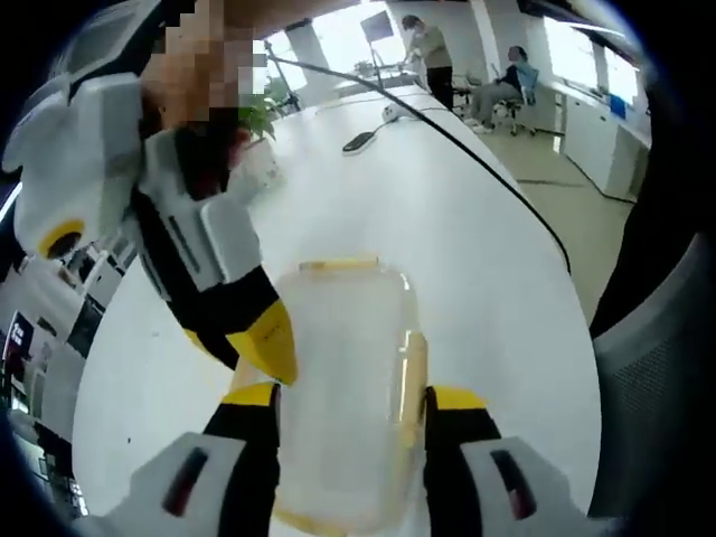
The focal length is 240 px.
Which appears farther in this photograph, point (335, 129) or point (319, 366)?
point (335, 129)

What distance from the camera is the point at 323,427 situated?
0.549ft

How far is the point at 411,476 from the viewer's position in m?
0.12

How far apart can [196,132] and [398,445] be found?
22.2 centimetres

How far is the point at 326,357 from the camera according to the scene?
0.686 ft

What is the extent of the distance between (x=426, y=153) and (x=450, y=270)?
0.960ft

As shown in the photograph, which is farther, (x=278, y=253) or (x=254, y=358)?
(x=278, y=253)

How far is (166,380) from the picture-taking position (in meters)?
0.23

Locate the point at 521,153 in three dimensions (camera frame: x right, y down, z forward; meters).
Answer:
(1.697, -1.252, 1.717)

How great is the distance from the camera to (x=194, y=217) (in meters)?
0.07

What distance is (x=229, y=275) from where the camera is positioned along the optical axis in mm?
75

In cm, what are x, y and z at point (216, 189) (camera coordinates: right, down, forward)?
(-5.5, -3.4, 7.7)

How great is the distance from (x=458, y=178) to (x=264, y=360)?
0.36 meters

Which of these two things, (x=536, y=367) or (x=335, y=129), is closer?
(x=536, y=367)

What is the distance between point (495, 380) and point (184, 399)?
34.2cm

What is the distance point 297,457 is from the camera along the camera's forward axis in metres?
0.15

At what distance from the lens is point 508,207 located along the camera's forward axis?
0.860ft

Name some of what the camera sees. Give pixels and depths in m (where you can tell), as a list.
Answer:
- yellow latch (336, 266)
- black cable (448, 134)
- clear plastic food container (345, 386)
- white bench (470, 257): 0.233 m
